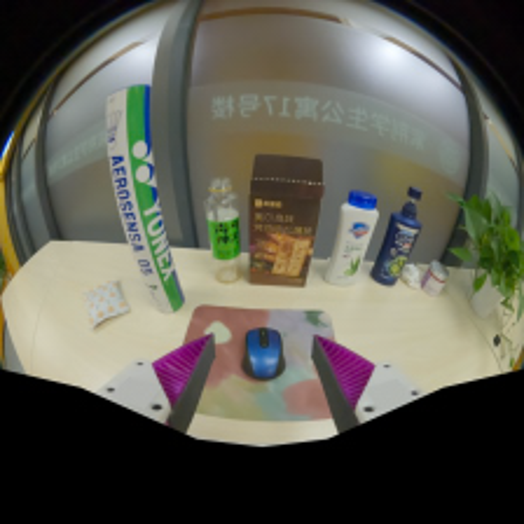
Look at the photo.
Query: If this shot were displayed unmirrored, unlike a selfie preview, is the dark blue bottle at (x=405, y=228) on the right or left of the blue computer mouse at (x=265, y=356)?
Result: right
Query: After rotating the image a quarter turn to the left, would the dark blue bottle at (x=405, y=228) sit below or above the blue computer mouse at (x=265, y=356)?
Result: above
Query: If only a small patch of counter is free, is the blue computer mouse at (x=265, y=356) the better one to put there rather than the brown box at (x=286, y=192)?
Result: yes
